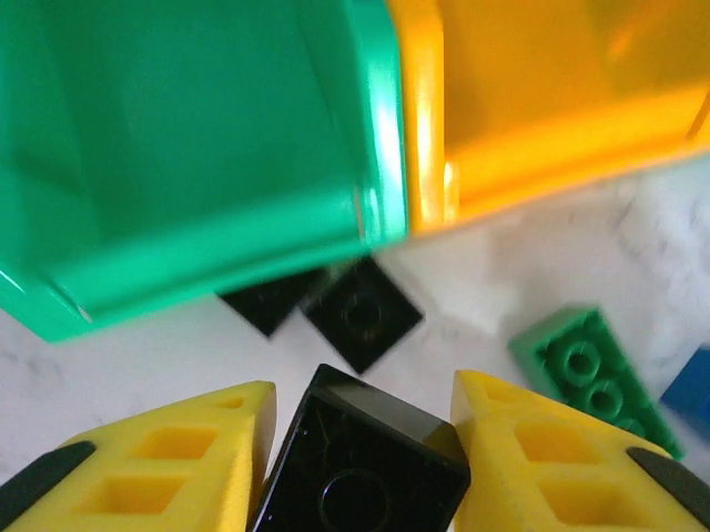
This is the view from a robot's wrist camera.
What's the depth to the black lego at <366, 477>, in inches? Roughly 3 inches.
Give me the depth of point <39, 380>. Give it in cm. The depth is 16 centimeters.
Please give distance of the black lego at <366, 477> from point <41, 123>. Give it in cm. Around 16 centimeters, point to point.
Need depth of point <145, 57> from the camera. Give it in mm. Close to 172 millimeters.
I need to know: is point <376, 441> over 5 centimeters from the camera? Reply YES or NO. YES
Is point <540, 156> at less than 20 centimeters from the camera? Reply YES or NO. YES
